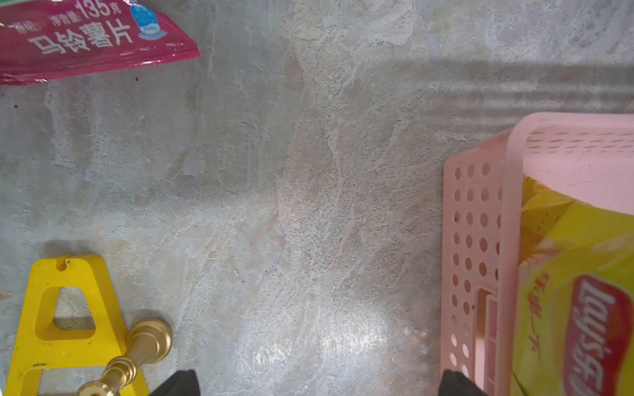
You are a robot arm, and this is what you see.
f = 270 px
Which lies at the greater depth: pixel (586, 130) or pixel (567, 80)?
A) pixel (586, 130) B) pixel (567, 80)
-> B) pixel (567, 80)
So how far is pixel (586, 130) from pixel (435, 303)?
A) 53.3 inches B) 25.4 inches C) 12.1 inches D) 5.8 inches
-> D) 5.8 inches
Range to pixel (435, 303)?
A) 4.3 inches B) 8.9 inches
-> B) 8.9 inches
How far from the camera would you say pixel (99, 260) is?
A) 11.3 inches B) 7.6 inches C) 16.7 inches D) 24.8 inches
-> B) 7.6 inches
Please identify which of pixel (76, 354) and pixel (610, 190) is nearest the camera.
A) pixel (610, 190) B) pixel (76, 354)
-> B) pixel (76, 354)
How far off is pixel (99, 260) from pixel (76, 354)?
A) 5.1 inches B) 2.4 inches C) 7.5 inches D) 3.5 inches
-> B) 2.4 inches
